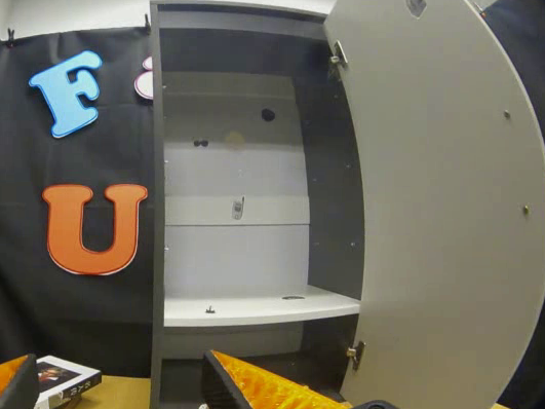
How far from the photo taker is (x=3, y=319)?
68.7 centimetres

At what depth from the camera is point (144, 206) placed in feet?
2.768

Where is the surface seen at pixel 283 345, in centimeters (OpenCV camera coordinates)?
(5.5, 37.6, 73.7)

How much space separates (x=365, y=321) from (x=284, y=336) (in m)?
0.290

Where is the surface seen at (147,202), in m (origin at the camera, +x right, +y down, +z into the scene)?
(-0.339, -0.005, 0.847)

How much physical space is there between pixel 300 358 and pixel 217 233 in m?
0.390

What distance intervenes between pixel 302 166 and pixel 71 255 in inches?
26.61

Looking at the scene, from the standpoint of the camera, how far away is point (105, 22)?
1.266 m

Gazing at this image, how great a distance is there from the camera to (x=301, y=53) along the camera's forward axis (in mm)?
661

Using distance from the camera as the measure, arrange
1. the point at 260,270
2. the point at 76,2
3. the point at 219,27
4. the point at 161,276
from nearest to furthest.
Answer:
the point at 161,276
the point at 219,27
the point at 260,270
the point at 76,2

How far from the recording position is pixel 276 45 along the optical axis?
0.615m

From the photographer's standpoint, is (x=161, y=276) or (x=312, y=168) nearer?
(x=161, y=276)

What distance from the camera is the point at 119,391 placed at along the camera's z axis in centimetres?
64.3

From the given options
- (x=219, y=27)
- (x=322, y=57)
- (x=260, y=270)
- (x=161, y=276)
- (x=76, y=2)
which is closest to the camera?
(x=161, y=276)

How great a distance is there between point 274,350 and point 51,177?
821mm

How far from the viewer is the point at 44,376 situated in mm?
452

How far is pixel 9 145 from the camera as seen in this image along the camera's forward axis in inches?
28.47

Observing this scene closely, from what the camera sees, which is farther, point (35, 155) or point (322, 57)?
point (35, 155)

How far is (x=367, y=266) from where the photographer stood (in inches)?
21.06

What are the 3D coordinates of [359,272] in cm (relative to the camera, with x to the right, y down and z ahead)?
(16.3, 12.9, 56.4)

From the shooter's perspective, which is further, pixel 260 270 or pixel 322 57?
pixel 260 270

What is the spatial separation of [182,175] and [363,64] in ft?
1.540

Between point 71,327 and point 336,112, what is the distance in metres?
0.921
